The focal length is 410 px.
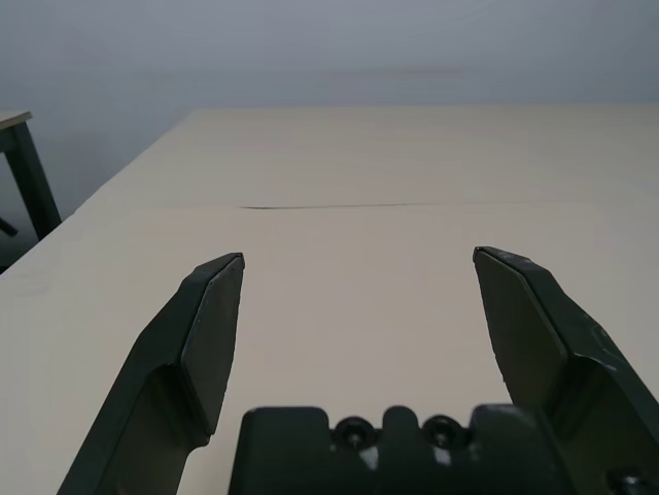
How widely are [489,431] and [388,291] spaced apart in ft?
0.786

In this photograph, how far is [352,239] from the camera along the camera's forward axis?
37.3 cm

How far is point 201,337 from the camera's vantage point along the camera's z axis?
8.8 cm

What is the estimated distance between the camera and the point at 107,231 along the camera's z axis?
381mm

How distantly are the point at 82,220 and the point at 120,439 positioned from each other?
0.403 metres

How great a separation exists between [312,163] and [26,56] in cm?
79.1

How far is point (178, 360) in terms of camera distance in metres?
0.077

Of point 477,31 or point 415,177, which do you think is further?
point 477,31

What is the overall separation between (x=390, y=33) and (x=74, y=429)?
848 millimetres

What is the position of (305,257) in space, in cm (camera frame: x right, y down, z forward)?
(-2.0, 0.9, 34.6)

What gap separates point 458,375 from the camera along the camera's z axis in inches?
9.17

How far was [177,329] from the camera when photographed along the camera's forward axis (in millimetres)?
84

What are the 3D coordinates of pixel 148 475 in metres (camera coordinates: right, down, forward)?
(-0.032, 0.041, 0.072)

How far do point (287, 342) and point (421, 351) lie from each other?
8.3 centimetres

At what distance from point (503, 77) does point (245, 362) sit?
847 mm

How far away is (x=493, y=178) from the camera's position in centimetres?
50.1

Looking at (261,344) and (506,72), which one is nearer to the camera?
(261,344)

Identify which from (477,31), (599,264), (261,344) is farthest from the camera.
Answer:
(477,31)

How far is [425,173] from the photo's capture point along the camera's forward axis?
517 mm

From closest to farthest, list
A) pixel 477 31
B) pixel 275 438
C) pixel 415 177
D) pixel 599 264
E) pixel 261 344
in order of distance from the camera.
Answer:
pixel 275 438, pixel 261 344, pixel 599 264, pixel 415 177, pixel 477 31

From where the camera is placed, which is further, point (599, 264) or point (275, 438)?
point (599, 264)

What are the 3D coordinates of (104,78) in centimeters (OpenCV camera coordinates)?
(-50.1, -37.4, 90.3)

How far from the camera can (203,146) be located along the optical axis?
62.1 cm
